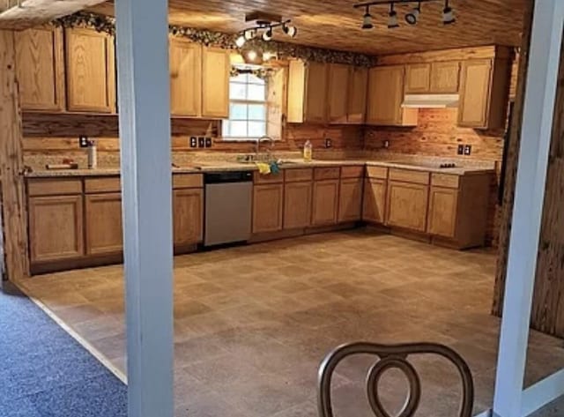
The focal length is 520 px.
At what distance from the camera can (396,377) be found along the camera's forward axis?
301 cm

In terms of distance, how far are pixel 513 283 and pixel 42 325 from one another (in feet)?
9.76

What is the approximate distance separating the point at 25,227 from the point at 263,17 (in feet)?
9.19

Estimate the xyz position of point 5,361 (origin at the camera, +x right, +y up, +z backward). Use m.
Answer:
(-1.62, -0.90, -3.06)

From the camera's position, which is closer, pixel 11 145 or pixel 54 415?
pixel 54 415

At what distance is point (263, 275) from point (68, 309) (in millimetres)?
1709

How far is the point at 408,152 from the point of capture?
23.5ft

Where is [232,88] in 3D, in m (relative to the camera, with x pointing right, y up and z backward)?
(-0.60, 1.46, -6.36)

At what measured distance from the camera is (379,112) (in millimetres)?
7141

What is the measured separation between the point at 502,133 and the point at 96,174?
4499 mm

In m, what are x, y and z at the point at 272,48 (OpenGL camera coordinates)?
(-0.11, 1.95, -6.36)

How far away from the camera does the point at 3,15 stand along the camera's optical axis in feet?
12.0

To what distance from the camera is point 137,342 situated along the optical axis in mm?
1462

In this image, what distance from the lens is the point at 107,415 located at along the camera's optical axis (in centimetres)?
254

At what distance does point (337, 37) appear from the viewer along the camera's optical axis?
5.88m

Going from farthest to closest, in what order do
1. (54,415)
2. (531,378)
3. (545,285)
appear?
(545,285) > (531,378) > (54,415)

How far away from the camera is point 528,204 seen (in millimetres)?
2408

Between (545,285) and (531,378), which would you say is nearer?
(531,378)

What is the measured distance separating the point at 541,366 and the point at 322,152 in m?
4.57

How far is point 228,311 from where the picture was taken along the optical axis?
391 cm

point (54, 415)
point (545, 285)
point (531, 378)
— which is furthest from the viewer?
point (545, 285)

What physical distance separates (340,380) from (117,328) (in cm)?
157

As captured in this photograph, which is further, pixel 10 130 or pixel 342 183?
pixel 342 183
